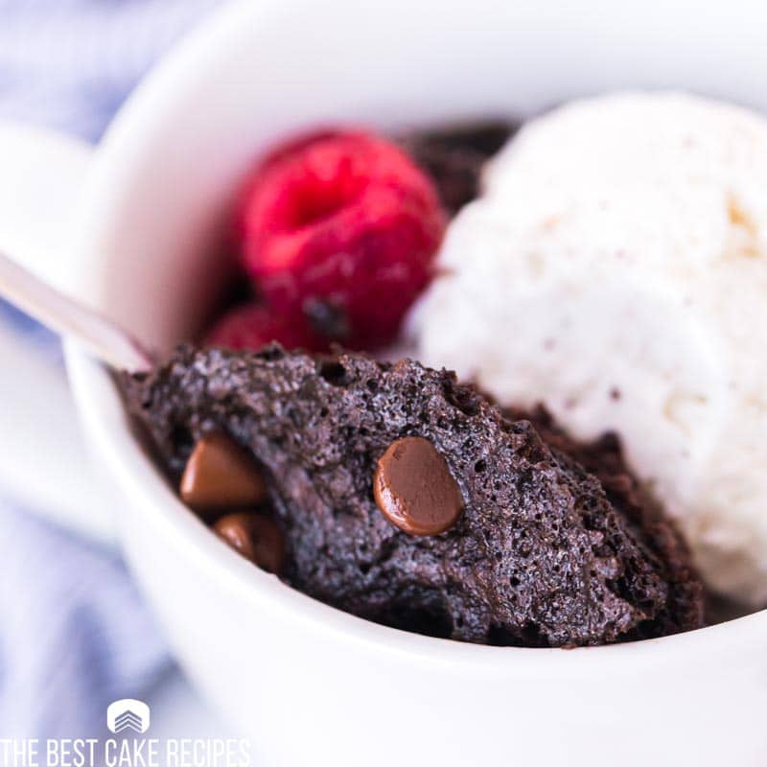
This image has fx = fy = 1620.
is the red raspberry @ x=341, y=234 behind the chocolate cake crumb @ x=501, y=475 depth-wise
yes
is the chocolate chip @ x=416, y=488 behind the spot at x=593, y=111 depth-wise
no
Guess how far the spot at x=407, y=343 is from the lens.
18.6 cm
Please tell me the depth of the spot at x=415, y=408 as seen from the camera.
14.1 cm
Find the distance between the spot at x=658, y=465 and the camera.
16.7 cm
